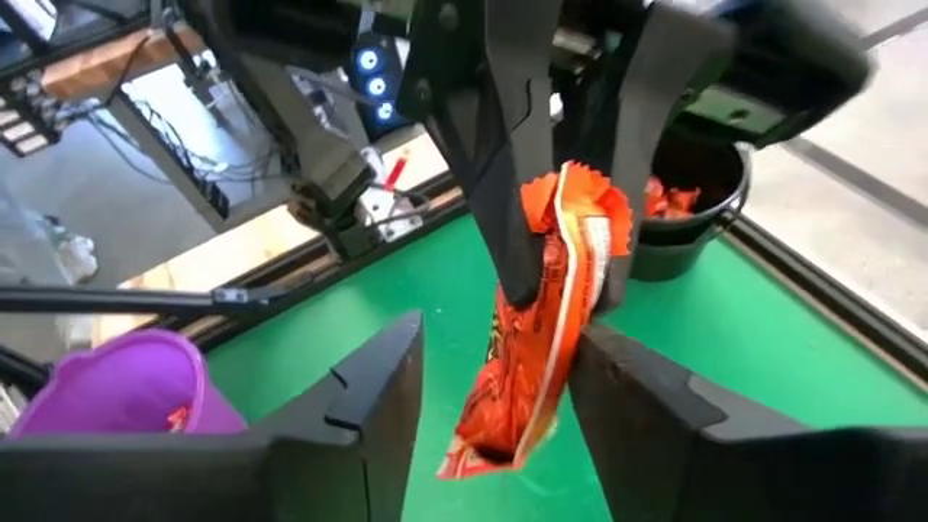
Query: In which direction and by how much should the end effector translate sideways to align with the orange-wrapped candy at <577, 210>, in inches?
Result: right: 0.6
